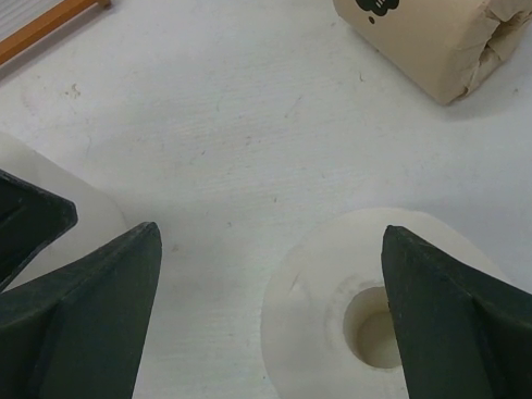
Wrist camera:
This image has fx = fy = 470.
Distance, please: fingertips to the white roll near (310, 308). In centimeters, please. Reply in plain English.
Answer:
The white roll near (310, 308) is located 7.8 centimeters from the end effector's fingertips.
